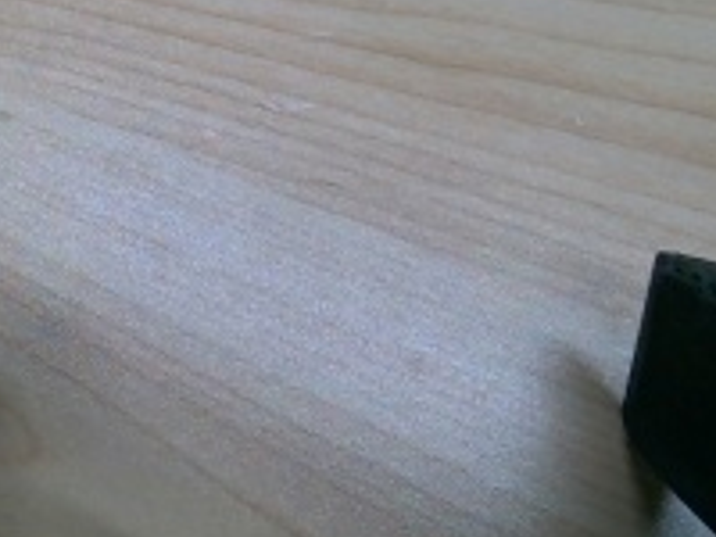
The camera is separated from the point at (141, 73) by 12.0 cm.
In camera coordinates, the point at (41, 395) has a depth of 9.5 cm.
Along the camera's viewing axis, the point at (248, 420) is 9.8 cm out.
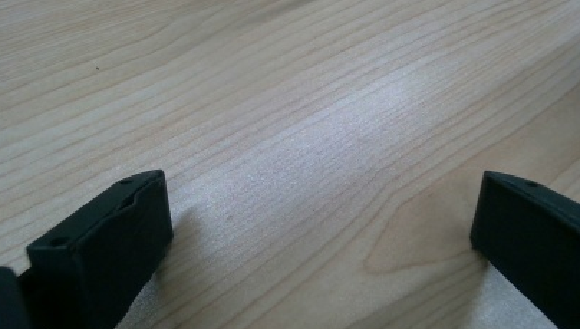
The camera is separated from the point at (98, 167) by 10.6 cm.
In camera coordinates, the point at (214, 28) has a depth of 13.7 cm.
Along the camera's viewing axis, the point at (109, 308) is 6.2 cm out.
